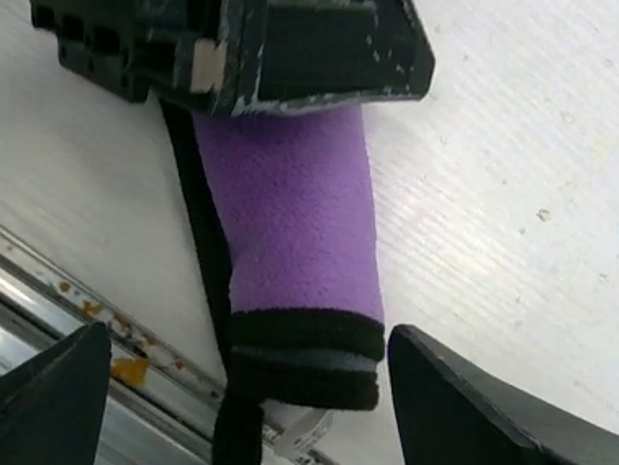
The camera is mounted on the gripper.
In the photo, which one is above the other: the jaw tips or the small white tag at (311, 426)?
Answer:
the jaw tips
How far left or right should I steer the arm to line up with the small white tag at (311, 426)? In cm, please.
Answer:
right by 2.1 cm
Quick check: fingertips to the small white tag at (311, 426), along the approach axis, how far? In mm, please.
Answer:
18 mm
